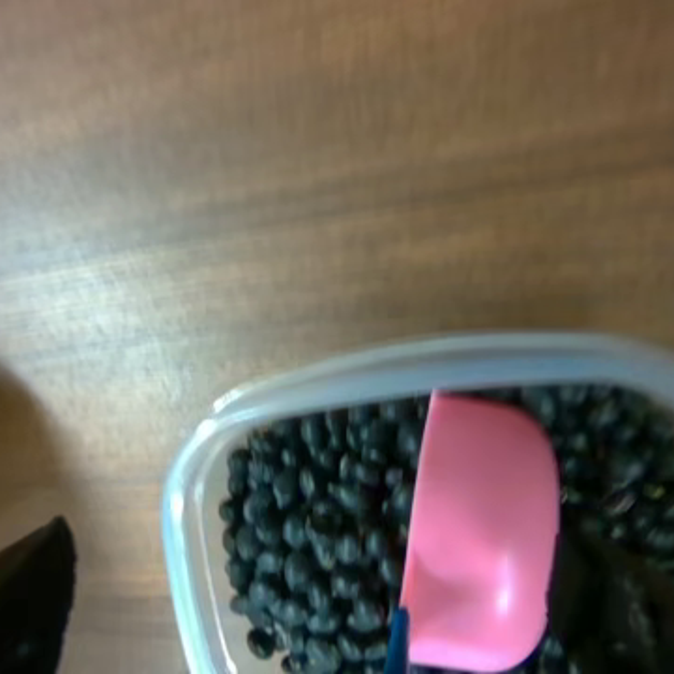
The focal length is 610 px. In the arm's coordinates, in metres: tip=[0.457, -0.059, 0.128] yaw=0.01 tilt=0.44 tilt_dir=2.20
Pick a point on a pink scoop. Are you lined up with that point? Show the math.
Pink scoop: pixel (487, 489)
Spot straight below the gripper: (398, 437)
Error right in the picture ≈ 0.025 m
Error up in the picture ≈ -0.005 m
Picture right, in the arm's axes = (cos(yaw), sin(yaw)) = (cos(0.01), sin(0.01)) = (1.000, 0.010)
Picture up, in the arm's axes = (-sin(yaw), cos(yaw)) = (-0.010, 1.000)
Move = error right · picture right + error up · picture up = 0.025 · (1.000, 0.010) + (-0.005) · (-0.010, 1.000) = (0.025, -0.005) m
Goal = tip + move = (0.457, -0.059) + (0.025, -0.005) = (0.482, -0.064) m
Length of the move = √(0.025² + (-0.005)²) = 0.025 m
Lined up (within 0.02 m)? 0.025 ≥ 0.02, so no
